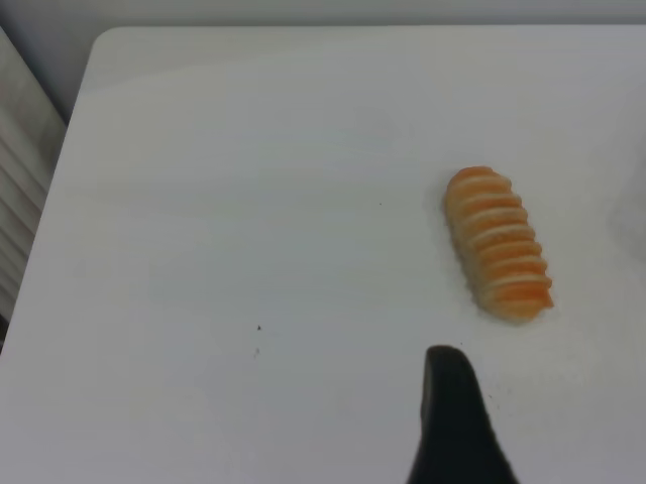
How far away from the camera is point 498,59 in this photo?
65.9 centimetres

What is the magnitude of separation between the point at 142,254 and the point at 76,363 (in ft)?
0.352

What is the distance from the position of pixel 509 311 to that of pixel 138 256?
32.0 centimetres

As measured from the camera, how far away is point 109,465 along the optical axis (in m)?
0.465

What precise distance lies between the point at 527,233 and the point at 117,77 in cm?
44.8

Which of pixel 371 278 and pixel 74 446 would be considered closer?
pixel 74 446

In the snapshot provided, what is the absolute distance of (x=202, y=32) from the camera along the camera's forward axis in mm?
690

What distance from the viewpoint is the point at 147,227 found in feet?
1.860

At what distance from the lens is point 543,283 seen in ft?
1.617

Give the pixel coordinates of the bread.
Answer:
(501, 245)

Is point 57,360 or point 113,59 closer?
point 57,360

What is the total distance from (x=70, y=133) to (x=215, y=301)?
248 mm

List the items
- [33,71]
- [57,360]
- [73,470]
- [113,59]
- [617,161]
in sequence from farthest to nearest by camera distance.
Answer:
[33,71]
[113,59]
[617,161]
[57,360]
[73,470]

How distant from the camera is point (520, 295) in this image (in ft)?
1.596

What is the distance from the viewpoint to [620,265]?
537mm

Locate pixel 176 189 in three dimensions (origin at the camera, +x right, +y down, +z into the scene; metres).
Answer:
(-0.145, -0.057, 0.587)

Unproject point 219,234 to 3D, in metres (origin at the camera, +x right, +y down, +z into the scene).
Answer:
(-0.100, -0.014, 0.562)

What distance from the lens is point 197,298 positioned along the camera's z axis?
530 mm
